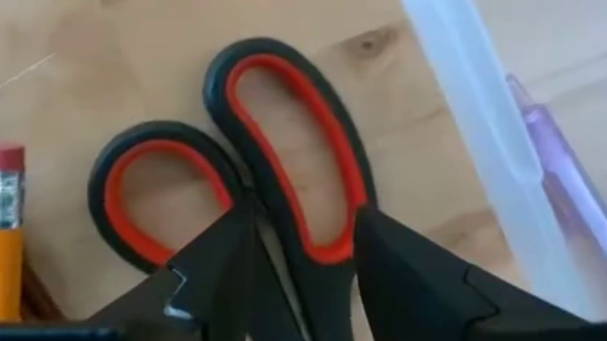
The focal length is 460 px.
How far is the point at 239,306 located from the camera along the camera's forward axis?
8.3 centimetres

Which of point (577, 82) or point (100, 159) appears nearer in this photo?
point (100, 159)

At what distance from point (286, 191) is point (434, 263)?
0.066 meters

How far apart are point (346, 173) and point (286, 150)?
0.020 m

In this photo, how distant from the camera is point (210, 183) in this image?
13.7 centimetres

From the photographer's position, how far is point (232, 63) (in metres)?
0.131

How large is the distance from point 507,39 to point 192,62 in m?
0.105

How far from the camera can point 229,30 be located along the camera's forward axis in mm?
136

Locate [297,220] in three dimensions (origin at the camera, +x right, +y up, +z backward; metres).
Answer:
(-0.002, -0.015, -0.139)

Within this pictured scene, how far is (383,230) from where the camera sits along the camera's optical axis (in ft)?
0.302

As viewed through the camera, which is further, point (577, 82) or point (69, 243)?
point (577, 82)

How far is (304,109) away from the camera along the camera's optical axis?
5.71 inches

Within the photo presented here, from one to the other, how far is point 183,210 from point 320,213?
0.043 m

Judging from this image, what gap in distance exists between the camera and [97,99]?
127 millimetres

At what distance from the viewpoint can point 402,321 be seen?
3.19 inches

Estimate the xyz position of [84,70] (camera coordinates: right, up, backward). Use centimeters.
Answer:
(-6.2, 2.8, -12.5)

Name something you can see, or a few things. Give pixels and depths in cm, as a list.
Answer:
- red-handled scissors [280,191]: 13.7 cm

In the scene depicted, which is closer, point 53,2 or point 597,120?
point 53,2
